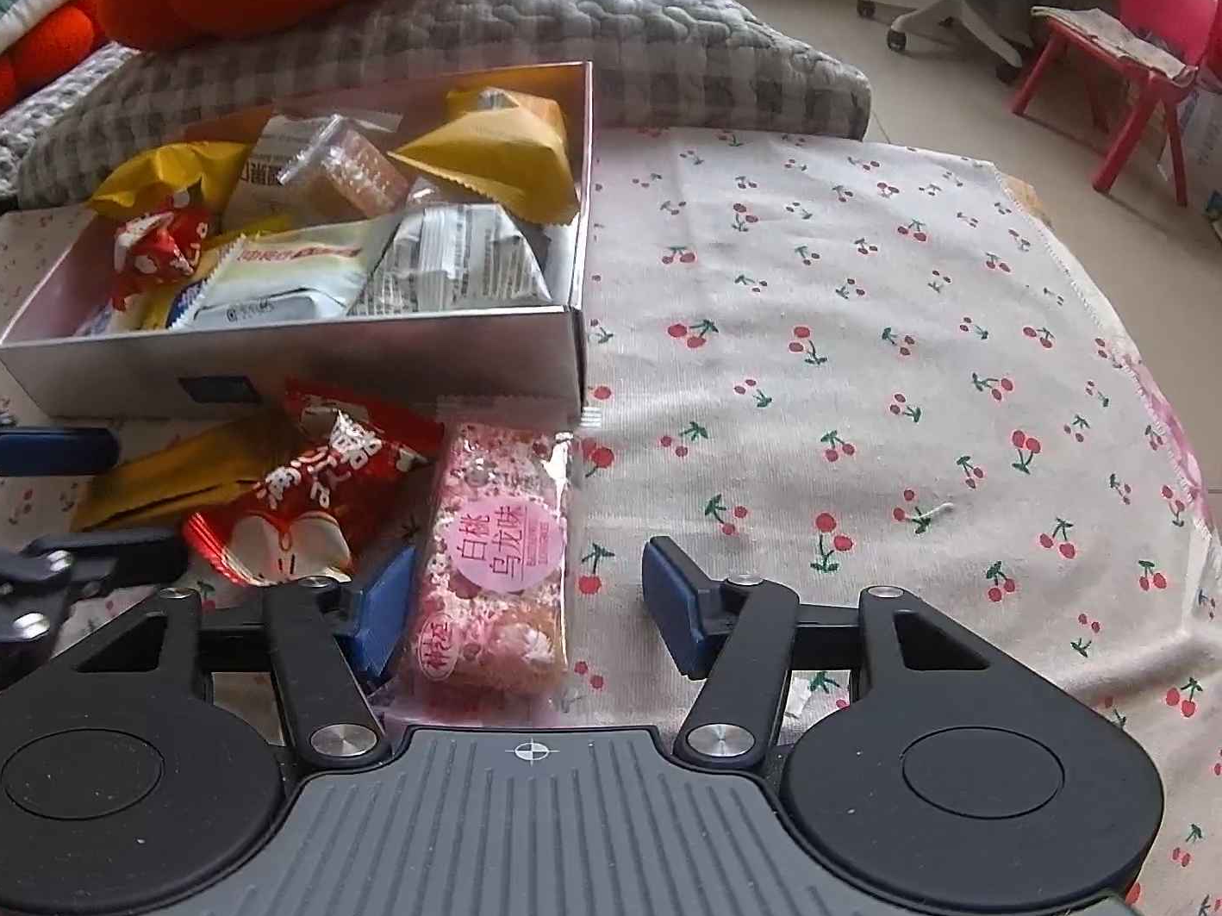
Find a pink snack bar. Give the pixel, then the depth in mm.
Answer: (501, 551), 128 mm
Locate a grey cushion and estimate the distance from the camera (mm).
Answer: (576, 26), 324 mm
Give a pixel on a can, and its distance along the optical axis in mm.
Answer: Not in the image
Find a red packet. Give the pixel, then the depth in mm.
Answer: (308, 492), 162 mm
